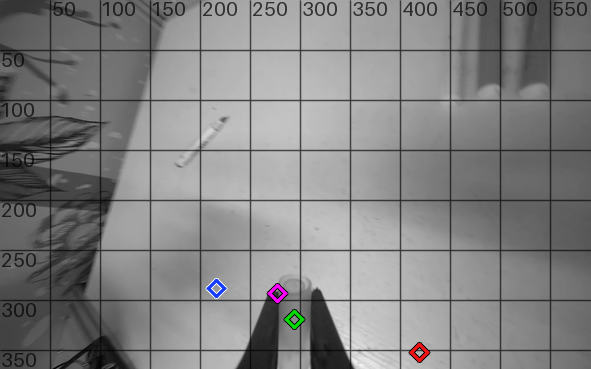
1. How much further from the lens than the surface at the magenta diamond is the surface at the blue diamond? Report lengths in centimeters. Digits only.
20.9
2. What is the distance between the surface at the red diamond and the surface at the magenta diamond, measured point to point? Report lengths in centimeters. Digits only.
16.4
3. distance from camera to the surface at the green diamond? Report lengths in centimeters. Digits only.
8.7
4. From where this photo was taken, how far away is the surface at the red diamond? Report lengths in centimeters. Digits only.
17.5
